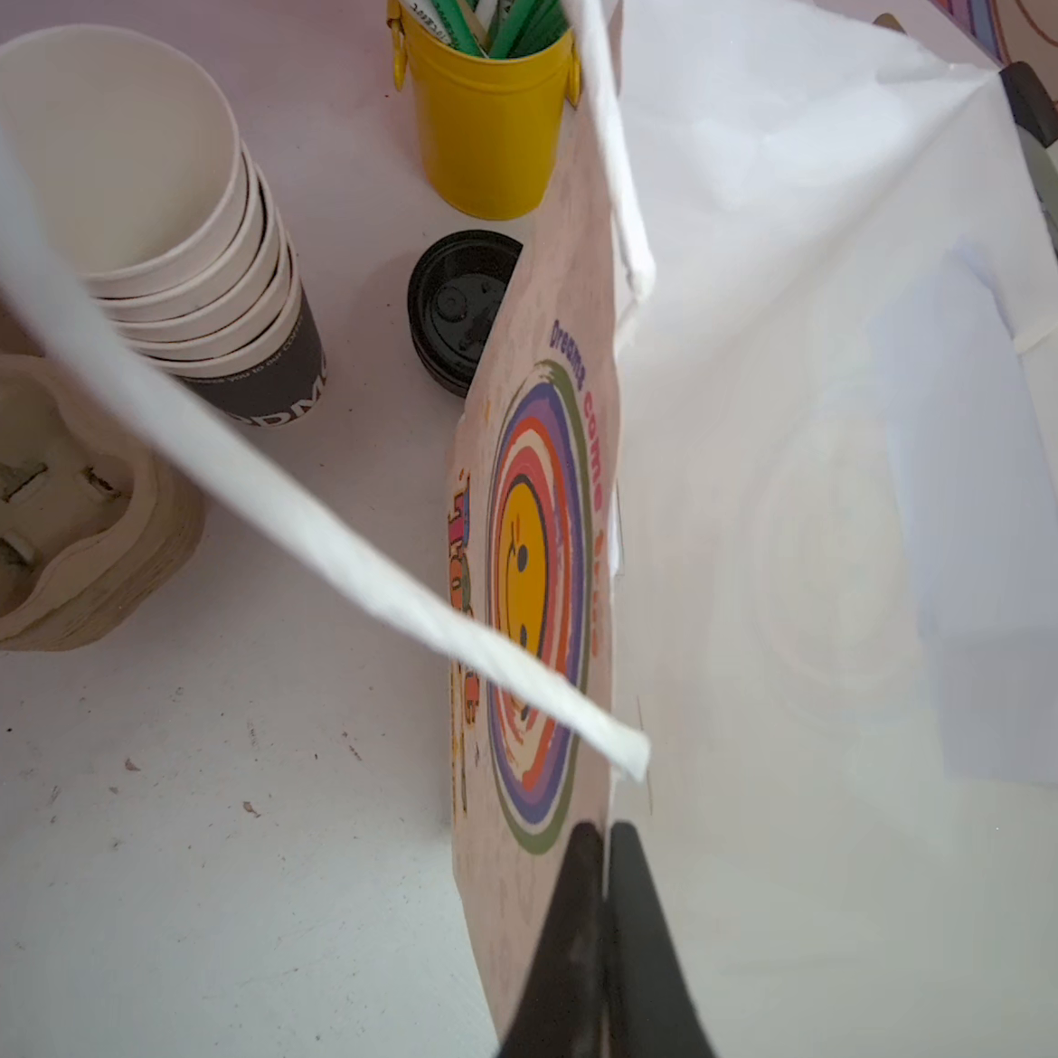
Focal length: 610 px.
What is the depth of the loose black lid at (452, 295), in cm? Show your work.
Actual size ~ 8.4 cm
Edges: (425, 369), (478, 229)
Apparent size = sqrt((478 - 425)**2 + (369 - 229)**2) = 150 px
Depth = focal length * actual size / apparent size = 610 * 8.4 / 150 = 34.2 cm
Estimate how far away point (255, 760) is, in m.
0.325
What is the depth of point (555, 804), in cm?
11.6
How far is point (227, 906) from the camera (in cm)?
31.0
